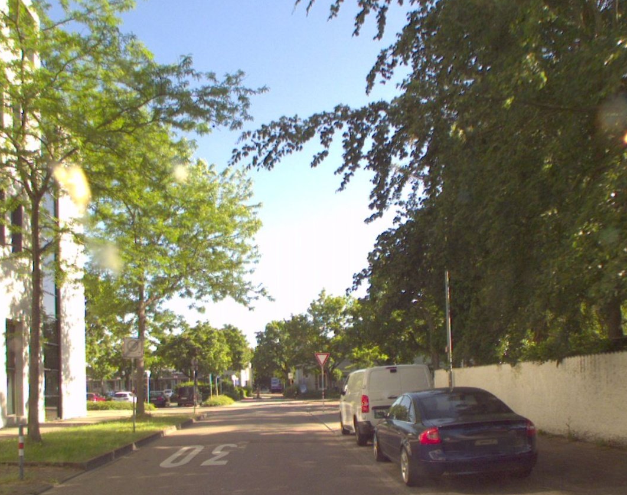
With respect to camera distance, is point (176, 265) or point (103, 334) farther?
point (103, 334)

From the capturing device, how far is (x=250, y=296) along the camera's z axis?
2838 centimetres

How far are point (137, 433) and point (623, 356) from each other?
12.1 m

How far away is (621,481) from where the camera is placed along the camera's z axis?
7.55 metres

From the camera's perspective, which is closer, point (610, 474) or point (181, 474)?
point (610, 474)

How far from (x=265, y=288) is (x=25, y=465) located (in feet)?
56.7

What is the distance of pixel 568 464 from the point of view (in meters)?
9.14

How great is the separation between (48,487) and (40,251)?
22.4 feet

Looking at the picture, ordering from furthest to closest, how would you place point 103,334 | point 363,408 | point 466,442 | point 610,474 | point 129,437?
point 103,334
point 129,437
point 363,408
point 610,474
point 466,442

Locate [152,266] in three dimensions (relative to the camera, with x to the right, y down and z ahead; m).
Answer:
(-7.70, 0.88, 27.22)

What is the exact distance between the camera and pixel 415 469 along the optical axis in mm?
7902

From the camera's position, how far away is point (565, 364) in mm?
12742

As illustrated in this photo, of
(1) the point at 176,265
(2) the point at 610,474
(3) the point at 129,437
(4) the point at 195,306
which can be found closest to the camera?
(2) the point at 610,474

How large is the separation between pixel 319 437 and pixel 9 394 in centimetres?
1386

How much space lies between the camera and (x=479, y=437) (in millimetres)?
7604

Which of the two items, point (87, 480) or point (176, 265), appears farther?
point (176, 265)

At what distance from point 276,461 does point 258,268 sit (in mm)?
16805

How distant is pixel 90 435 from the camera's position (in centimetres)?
1532

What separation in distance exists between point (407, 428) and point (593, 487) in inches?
98.4

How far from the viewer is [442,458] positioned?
742 centimetres

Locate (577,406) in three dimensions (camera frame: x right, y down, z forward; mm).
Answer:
(5537, 3323, 12128)

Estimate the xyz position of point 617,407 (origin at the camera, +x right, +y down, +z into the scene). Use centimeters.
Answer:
(561, 295, 1071)

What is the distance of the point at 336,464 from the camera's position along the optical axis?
10.5 metres
